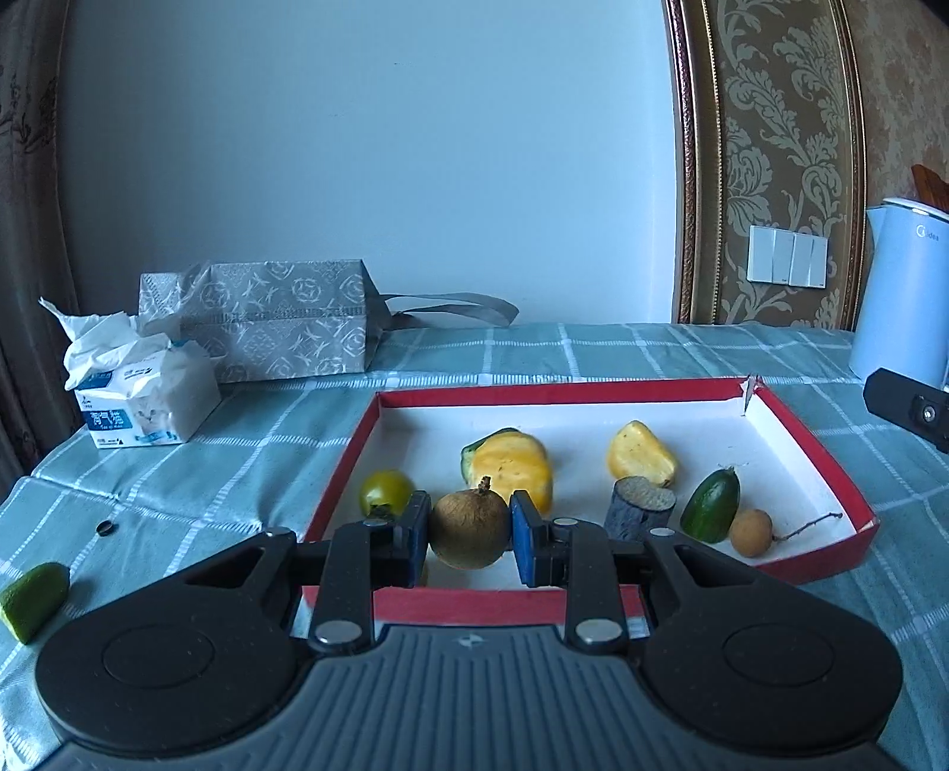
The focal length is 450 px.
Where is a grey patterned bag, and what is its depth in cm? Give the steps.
Position in the image: (268, 319)
Edges: (326, 261), (330, 374)
Apparent span = sqrt((330 - 326)**2 + (374 - 261)**2) = 113 px
True span ~ 11.3 cm
Distance = focal length * true span / apparent span = 450 * 11.3 / 113 = 45.0 cm
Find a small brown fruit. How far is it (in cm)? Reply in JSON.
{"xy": [752, 534], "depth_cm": 19.4}
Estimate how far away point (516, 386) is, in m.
0.340
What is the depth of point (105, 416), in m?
0.319
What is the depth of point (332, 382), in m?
0.436
